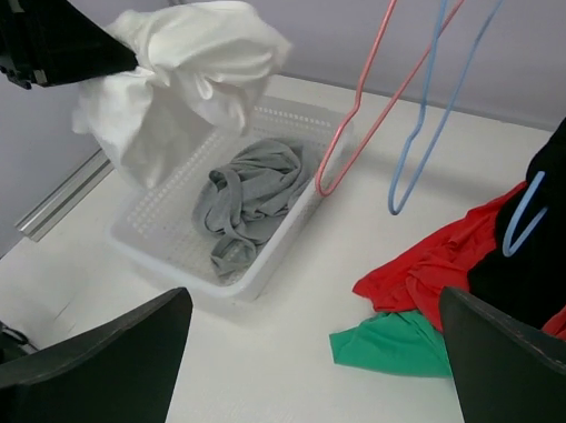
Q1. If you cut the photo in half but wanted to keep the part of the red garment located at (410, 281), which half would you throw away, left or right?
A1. Left

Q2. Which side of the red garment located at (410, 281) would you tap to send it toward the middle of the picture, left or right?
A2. Right

